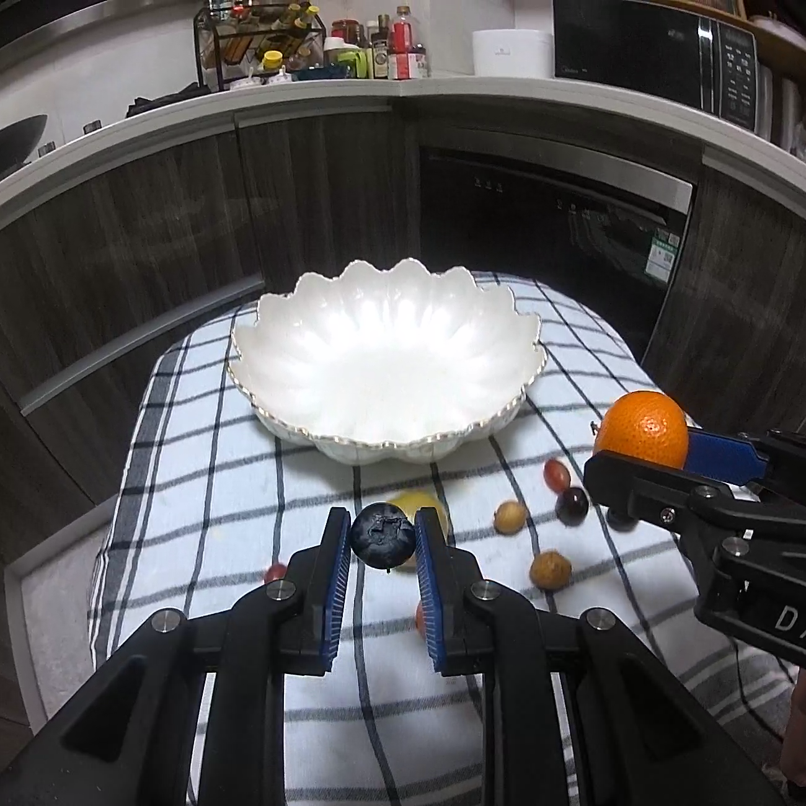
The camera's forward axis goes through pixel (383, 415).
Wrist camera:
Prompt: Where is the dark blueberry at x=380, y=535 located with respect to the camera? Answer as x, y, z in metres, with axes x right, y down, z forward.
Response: (0.000, 0.035, 0.115)

